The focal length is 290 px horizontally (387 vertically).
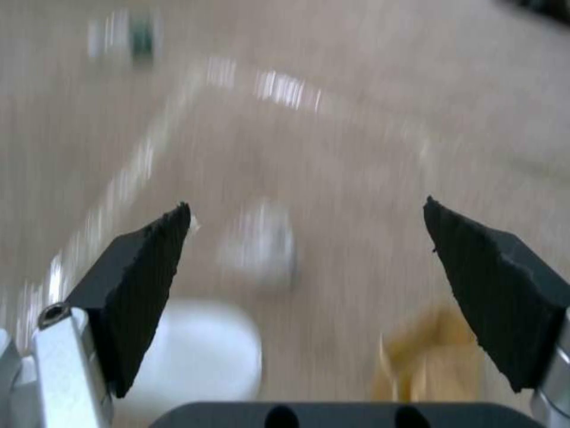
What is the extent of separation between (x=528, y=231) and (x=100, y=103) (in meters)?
0.971

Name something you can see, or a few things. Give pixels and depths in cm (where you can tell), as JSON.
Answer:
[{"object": "bottle", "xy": [142, 35], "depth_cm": 74.3}, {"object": "clear plastic wad", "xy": [261, 246]}, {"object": "white slipper", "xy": [196, 351], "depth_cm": 37.6}]

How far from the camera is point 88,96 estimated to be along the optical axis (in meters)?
0.630

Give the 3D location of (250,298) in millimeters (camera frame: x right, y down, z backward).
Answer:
(-54, 100, -444)

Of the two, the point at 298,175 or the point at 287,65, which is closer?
the point at 298,175

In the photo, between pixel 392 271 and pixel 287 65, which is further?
pixel 287 65

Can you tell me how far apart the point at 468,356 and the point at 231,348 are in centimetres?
32.0

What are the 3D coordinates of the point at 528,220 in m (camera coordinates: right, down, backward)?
(0.565, 0.017, -0.671)

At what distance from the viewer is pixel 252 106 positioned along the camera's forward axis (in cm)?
71.3

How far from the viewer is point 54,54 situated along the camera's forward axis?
26.95 inches

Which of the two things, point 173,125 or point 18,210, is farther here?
point 173,125

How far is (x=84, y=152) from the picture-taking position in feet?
1.783

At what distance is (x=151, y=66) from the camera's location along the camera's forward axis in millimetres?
727

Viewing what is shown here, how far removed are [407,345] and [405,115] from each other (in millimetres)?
571

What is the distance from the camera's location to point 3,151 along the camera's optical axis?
0.512m

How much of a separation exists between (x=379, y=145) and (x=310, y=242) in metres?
0.318

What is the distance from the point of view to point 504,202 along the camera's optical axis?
2.274 feet

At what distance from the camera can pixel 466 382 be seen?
0.391 m
